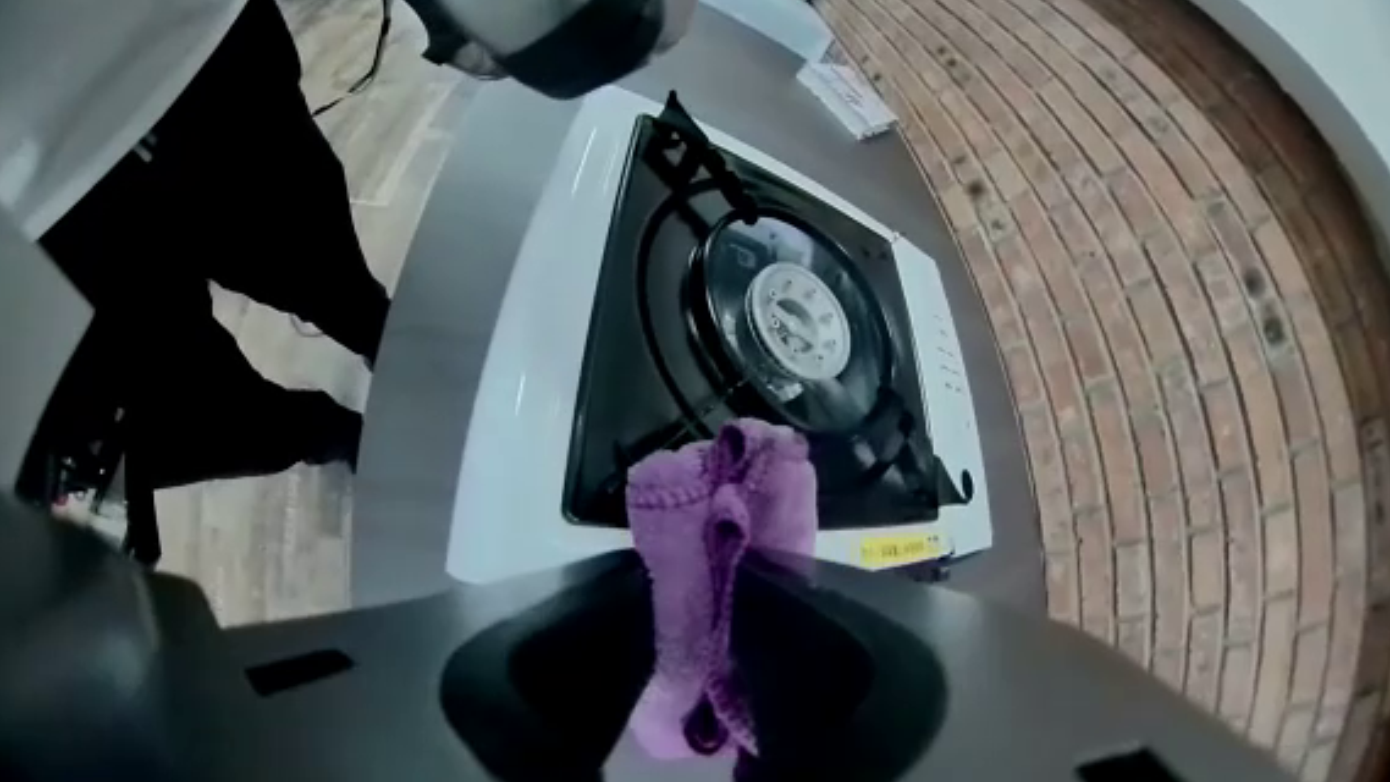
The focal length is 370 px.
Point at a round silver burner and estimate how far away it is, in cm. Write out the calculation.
Position in the image: (797, 316)
Edge pixels: (755, 277), (843, 366)
Span in the image = sqrt((843 - 755)^2 + (366 - 277)^2) = 125 px
Actual span: about 6.8 cm
Distance = focal length * actual span / span in the image = 370 * 6.8 / 125 = 20.1 cm
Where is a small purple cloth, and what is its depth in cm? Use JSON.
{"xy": [714, 529], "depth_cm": 9.6}
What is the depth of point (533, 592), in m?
0.07
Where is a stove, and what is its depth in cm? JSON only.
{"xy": [516, 389], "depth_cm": 11.5}
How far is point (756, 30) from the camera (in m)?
0.60
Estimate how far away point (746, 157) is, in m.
0.22
